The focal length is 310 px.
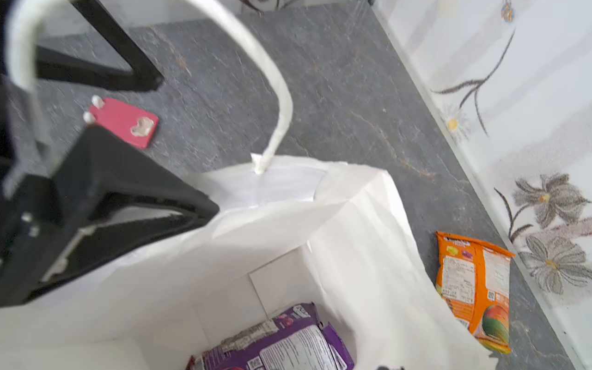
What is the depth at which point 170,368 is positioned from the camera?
0.343 metres

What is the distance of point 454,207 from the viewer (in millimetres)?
507

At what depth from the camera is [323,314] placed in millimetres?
361

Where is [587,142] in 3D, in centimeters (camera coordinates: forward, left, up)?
(40.4, -40.8, 5.6)

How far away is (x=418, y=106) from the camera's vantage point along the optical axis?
1.880 ft

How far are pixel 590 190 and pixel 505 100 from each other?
17.8 cm

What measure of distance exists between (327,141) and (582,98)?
0.355m

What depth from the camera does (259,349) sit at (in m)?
0.309

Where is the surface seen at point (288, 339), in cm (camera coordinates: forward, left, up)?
(31.5, 0.7, -15.0)

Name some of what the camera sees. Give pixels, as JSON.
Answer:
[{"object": "purple packet", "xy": [271, 361]}]

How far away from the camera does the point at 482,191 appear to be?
55.7cm

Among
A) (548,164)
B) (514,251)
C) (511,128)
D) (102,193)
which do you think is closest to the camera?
(102,193)

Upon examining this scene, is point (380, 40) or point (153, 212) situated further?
point (380, 40)

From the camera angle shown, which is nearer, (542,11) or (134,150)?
(134,150)

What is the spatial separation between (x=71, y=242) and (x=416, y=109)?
0.567m

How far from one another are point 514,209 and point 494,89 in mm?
197

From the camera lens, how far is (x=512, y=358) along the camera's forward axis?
429mm

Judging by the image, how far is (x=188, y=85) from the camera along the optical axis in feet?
1.590
